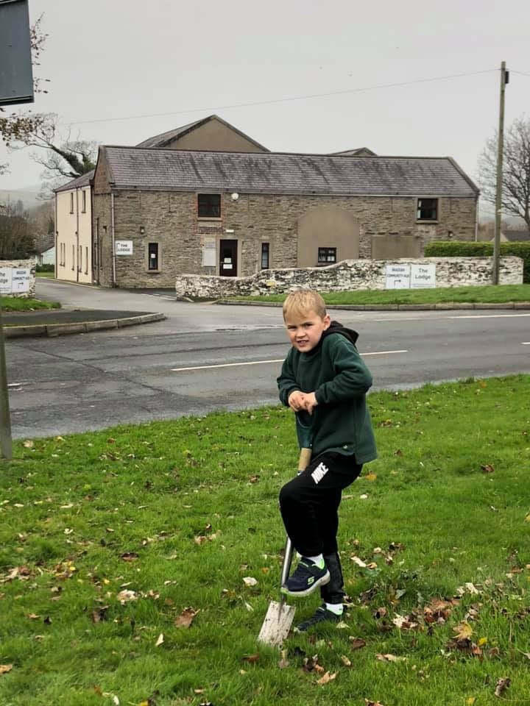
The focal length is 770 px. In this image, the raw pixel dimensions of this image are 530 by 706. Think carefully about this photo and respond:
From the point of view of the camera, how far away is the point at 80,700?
10.7 feet

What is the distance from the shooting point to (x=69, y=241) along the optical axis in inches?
2322

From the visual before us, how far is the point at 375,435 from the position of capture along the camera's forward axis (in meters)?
8.34

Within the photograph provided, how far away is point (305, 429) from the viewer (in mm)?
4094

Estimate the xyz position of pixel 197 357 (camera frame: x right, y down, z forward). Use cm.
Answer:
(-135, 10, 1546)

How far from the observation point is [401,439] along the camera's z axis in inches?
320

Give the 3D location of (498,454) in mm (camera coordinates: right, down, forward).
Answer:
(2229, 965, 7355)

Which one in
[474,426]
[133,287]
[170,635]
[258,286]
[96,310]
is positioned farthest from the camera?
[133,287]

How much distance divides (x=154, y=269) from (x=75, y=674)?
44090 millimetres

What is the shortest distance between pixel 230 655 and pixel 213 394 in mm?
7904

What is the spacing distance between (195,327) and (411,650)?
1849 centimetres

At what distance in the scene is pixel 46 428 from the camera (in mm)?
9188

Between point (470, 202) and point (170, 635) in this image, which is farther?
point (470, 202)

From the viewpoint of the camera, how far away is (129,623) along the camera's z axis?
4.04 m

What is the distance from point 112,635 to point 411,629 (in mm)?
1506

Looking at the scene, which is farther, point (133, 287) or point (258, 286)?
point (133, 287)

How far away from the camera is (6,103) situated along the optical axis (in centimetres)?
689

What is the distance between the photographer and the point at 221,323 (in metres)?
22.8

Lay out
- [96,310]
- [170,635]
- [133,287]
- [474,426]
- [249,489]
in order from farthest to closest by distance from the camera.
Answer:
[133,287] > [96,310] > [474,426] > [249,489] > [170,635]

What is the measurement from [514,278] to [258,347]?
2356 cm

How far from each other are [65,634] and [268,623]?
1039 millimetres

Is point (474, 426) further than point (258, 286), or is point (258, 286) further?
point (258, 286)

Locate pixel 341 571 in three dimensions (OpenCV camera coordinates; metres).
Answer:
(0.45, 1.27, 4.48)
